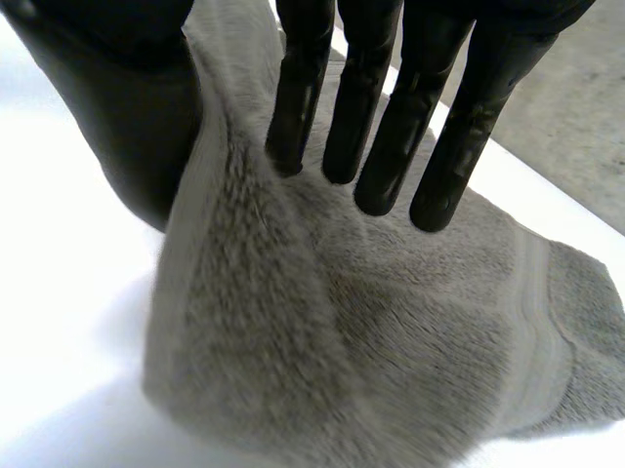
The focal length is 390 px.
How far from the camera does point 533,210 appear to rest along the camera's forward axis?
485mm

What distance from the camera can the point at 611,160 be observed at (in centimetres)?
56.9

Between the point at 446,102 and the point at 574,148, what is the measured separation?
0.730 feet

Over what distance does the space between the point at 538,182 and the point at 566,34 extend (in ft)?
0.750

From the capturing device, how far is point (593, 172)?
587 millimetres

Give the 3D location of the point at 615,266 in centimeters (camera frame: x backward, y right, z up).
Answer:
(-45.2, 36.4, -4.3)

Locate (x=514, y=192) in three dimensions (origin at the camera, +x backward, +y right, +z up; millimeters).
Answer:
(-502, 269, 50)

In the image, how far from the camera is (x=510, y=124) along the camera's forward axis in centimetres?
65.4

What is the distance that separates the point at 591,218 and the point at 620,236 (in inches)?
1.92

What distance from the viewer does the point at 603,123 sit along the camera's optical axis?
1.867 feet

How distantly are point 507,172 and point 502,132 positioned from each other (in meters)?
0.141

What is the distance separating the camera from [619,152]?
1.843ft

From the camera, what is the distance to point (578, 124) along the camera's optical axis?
1.931ft

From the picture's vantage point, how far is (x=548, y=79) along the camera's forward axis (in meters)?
0.605

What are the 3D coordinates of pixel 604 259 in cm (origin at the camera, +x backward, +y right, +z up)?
(-45.4, 35.3, -3.5)

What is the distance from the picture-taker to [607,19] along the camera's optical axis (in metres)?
0.545
